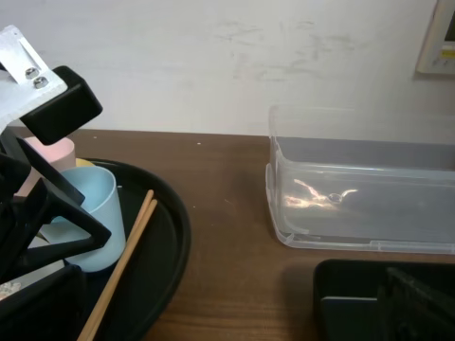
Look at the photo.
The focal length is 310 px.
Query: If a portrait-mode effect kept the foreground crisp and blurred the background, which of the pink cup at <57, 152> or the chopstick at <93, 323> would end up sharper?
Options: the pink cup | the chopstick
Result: the chopstick
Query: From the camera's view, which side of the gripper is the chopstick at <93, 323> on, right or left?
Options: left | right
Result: left
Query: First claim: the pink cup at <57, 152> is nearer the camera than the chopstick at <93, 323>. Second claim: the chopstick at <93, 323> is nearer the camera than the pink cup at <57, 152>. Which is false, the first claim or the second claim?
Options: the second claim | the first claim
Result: the first claim
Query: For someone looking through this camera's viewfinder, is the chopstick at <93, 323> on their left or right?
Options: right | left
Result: left
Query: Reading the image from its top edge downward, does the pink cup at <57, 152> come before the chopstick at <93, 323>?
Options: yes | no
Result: yes
